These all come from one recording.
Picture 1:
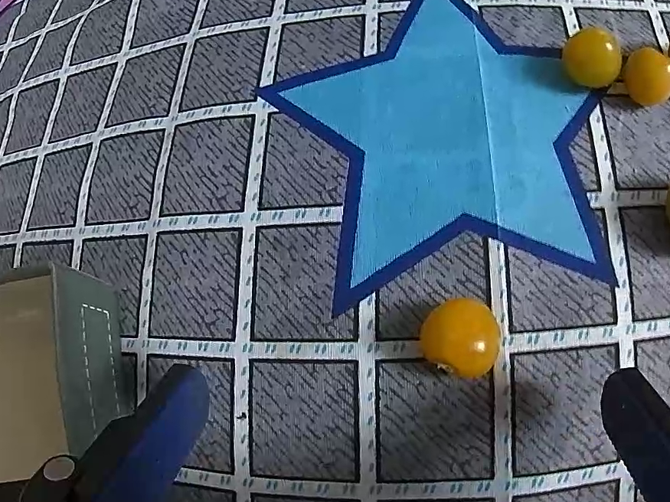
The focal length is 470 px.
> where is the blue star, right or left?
right
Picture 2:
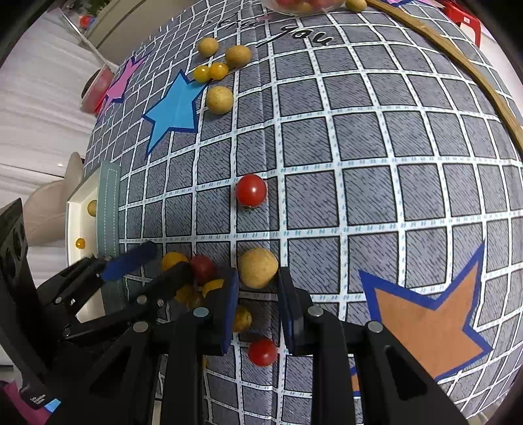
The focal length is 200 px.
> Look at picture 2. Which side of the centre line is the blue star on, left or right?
left
